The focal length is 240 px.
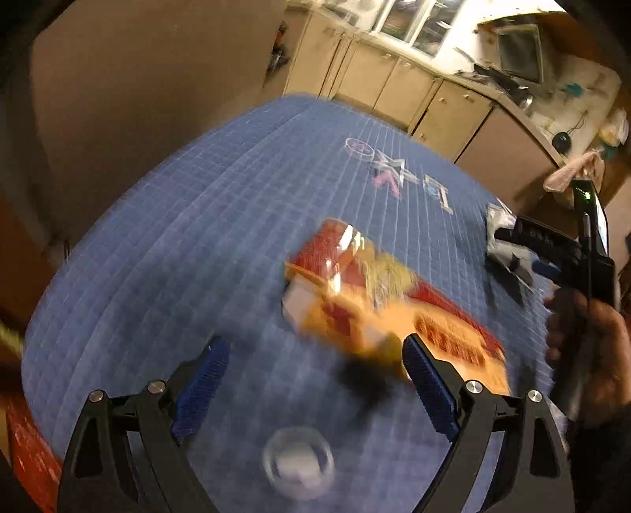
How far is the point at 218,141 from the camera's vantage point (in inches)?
8.29

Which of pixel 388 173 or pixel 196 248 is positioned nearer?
pixel 196 248

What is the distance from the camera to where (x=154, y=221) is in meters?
0.14

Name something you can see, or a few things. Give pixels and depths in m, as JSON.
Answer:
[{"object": "tablecloth", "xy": [197, 244], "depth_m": 0.143}, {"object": "blurred red-orange wrapper", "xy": [391, 304], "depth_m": 0.131}]

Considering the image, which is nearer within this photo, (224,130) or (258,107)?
(224,130)

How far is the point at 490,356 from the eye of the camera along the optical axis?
133 mm

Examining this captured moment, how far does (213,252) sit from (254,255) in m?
0.03

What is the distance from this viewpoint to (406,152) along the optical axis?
336 millimetres

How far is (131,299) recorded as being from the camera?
11.0 centimetres

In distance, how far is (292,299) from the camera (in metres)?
0.14

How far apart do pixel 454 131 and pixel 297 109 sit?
1059mm

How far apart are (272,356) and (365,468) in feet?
0.28

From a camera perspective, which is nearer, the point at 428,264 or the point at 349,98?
the point at 428,264

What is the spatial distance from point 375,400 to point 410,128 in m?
2.44

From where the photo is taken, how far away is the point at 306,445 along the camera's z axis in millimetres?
99

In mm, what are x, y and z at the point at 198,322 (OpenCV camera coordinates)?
(-63, 29, 118)

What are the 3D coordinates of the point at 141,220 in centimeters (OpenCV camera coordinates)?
(-12.4, -3.4, 13.8)

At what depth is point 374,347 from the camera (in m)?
0.12
